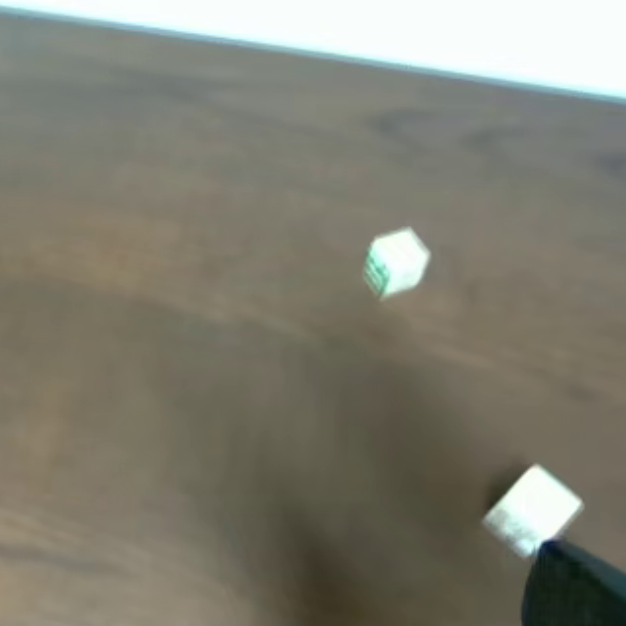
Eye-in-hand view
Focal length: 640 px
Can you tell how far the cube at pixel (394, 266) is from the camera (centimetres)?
About 44.0 cm.

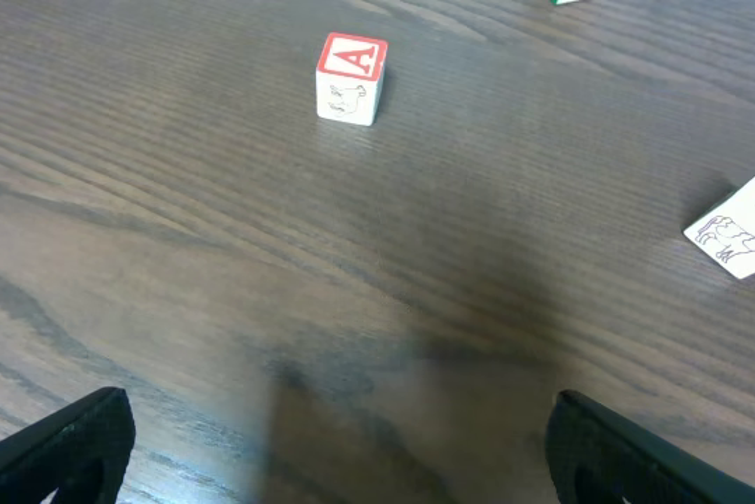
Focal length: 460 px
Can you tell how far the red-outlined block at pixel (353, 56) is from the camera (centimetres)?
About 22.1 cm.

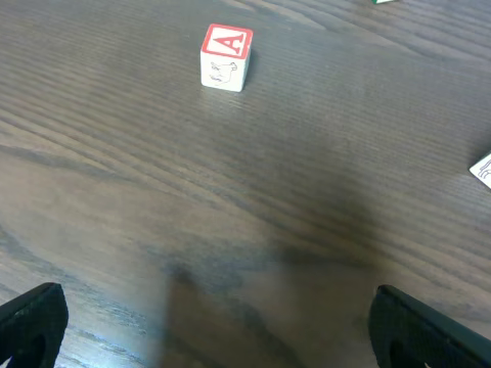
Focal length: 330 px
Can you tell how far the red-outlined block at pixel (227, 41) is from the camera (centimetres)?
About 22.1 cm.

